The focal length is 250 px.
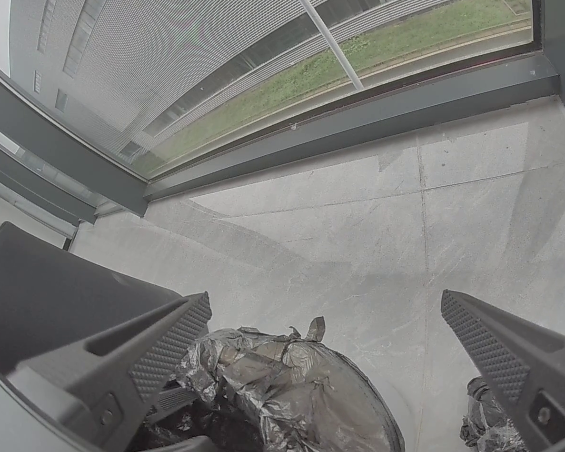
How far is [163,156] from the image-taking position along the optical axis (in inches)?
31.62

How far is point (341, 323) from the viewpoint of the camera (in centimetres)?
35.3

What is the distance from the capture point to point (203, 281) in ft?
1.983

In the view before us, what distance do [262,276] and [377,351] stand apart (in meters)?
0.248

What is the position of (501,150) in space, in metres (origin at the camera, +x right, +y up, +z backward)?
(0.308, 0.093, -0.252)

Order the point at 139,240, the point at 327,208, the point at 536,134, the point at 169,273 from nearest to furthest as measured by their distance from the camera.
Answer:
the point at 536,134
the point at 327,208
the point at 169,273
the point at 139,240

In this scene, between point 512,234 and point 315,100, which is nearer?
point 512,234

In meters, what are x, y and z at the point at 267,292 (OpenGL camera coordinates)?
(-0.028, -0.123, -0.461)

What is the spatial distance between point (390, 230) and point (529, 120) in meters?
0.274

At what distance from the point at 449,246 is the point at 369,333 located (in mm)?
159

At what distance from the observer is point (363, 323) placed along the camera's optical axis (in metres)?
0.331

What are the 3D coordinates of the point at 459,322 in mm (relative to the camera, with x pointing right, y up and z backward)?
(62, -38, -75)

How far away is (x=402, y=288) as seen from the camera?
0.310 meters

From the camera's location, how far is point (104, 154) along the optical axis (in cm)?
88.9

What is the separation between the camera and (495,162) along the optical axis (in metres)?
0.257

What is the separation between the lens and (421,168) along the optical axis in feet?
1.093

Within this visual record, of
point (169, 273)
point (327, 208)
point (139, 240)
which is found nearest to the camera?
point (327, 208)

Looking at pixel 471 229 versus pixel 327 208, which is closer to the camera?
pixel 471 229

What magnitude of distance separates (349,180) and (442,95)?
213 millimetres

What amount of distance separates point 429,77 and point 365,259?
1.041ft

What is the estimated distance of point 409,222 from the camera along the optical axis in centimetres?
32.7

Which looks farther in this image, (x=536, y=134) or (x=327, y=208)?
(x=327, y=208)

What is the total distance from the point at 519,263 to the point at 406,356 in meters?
0.182
